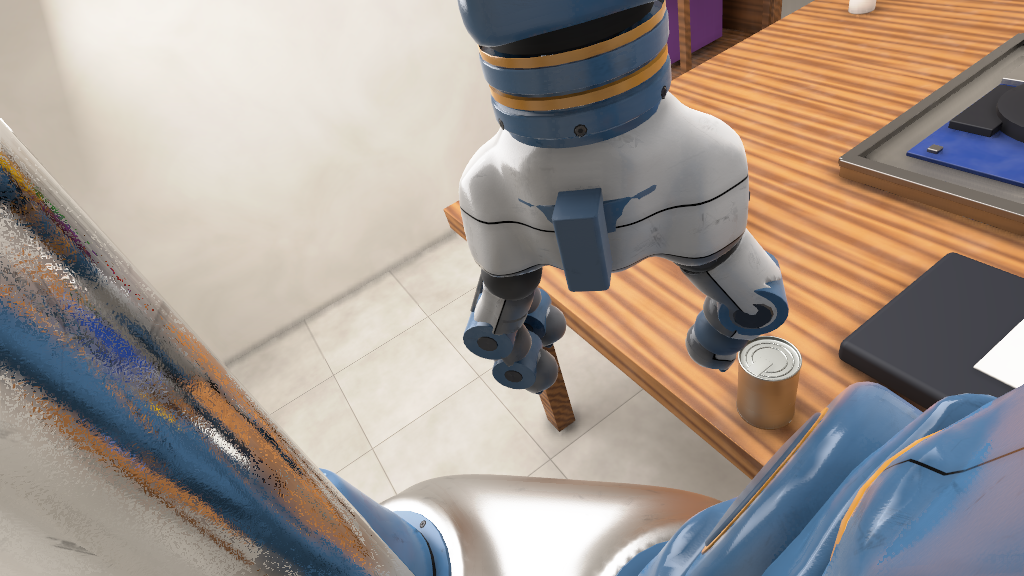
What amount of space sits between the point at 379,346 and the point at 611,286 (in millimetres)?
1371

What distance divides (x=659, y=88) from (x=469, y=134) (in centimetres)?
220.9

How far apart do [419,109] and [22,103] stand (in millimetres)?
1173

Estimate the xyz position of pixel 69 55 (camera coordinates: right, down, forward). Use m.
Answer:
(-1.215, -0.638, 1.515)

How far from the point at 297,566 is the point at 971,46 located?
1484mm

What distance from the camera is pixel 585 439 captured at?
1546 millimetres

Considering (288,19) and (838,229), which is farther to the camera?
(288,19)

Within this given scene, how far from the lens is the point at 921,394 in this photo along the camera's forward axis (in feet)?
1.910

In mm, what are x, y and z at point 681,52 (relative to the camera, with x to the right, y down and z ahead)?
(504, -700, 1640)

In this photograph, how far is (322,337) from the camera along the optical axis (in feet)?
7.091

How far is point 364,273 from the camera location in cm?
232.6

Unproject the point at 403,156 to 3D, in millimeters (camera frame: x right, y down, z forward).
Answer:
(-428, -519, 2177)

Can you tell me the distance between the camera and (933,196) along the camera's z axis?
79.9 centimetres

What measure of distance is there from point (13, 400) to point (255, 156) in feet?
6.697

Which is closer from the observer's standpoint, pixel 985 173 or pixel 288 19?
pixel 985 173

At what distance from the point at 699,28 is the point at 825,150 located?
0.986 metres

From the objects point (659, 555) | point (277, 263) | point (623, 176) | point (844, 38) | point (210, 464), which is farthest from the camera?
point (277, 263)

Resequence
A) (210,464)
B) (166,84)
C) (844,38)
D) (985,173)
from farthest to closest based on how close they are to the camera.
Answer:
(166,84) → (844,38) → (985,173) → (210,464)

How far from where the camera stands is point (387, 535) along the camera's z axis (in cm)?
35.0

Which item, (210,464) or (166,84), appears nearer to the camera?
(210,464)

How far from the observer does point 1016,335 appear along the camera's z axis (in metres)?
0.590

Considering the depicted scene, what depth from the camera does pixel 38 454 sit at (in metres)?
0.076

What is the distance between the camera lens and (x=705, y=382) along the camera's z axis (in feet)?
2.245
